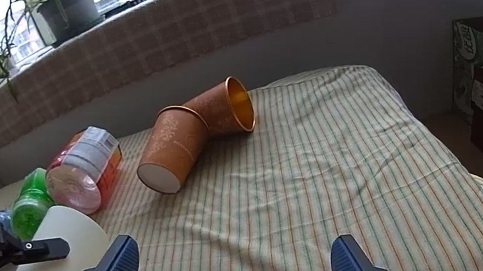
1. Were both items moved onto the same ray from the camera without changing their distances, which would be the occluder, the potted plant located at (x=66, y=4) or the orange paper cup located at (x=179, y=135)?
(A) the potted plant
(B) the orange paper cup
(B)
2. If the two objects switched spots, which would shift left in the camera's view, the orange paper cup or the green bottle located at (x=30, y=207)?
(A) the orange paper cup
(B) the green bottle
(A)
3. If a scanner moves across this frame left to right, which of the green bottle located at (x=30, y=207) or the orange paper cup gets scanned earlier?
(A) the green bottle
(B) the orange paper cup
(A)
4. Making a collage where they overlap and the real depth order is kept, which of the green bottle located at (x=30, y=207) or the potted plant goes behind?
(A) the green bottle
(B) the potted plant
(B)
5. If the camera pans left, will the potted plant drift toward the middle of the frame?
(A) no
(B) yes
(B)
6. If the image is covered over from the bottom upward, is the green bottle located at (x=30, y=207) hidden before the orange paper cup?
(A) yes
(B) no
(A)
